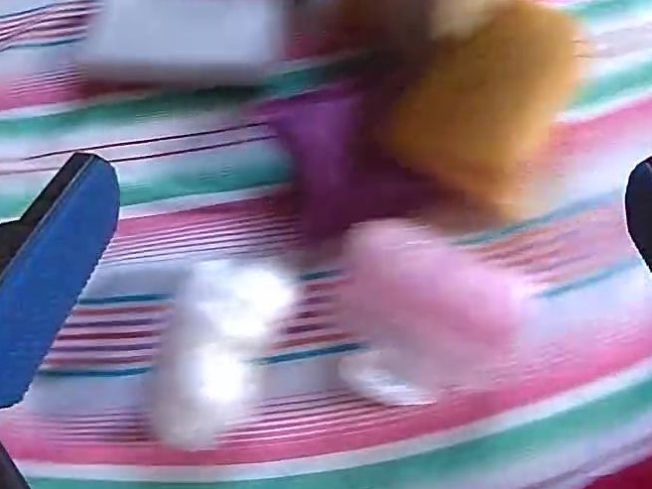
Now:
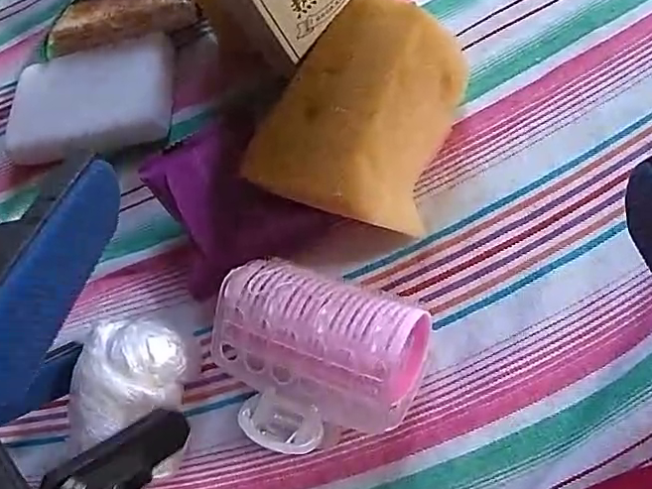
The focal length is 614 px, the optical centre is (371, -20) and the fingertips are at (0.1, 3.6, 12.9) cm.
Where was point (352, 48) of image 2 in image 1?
[508, 42]
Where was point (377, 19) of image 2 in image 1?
[531, 22]
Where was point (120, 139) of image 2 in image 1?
[215, 77]
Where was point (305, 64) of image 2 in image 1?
[453, 47]
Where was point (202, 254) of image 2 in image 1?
[314, 203]
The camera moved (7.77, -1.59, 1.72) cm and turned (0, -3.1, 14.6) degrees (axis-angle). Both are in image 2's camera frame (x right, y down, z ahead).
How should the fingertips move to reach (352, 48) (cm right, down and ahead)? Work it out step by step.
Match in image 1: (508, 42)
Lens distortion: small
Corrected for the turn = (508, 42) rotated by (0, 3.1, -14.6) degrees = (554, 2)
Parallax in x = 554 - 352 = 202 px
Pixels from centre = 554 - 371 = 183 px
Depth = (focal length * move right - pixels from centre * move ahead) / parallax = (614 * 7.77 - 183 * 1.72) / 202 = (4770.78 - 314.76) / 202 = 4456.02 / 202 = 22.1 cm
Right of the camera = (x - centre x) * depth / focal length = (352 - 371) * 22.1 / 614 = -0.7 cm
Down from the camera = (y - centre y) * depth / focal length = (48 - (-20)) * 22.1 / 614 = 2.4 cm
From the fingertips = (right, down, depth) - fingertips = (-0.7, 2.4, 22.1) - (0.1, 3.6, 12.9) = (-0.8, -1.2, 9.2) cm
Between the fingers? no
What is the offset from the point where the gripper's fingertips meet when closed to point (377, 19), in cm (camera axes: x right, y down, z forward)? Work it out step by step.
Match in image 1: (531, 22)
Lens distortion: small
Corrected for the turn = (531, 22) rotated by (0, 3.1, -14.6) degrees = (572, -24)
Parallax in x = 572 - 377 = 195 px
Pixels from centre = 572 - 371 = 201 px
Depth = (focal length * move right - pixels from centre * move ahead) / parallax = (614 * 7.77 - 201 * 1.72) / 195 = (4770.78 - 345.72) / 195 = 4425.06 / 195 = 22.7 cm
Right of the camera = (x - centre x) * depth / focal length = (377 - 371) * 22.7 / 614 = 0.2 cm
Down from the camera = (y - centre y) * depth / focal length = (19 - (-20)) * 22.7 / 614 = 1.4 cm
From the fingertips = (right, down, depth) - fingertips = (0.2, 1.4, 22.7) - (0.1, 3.6, 12.9) = (0.1, -2.2, 9.8) cm
Between the fingers? no
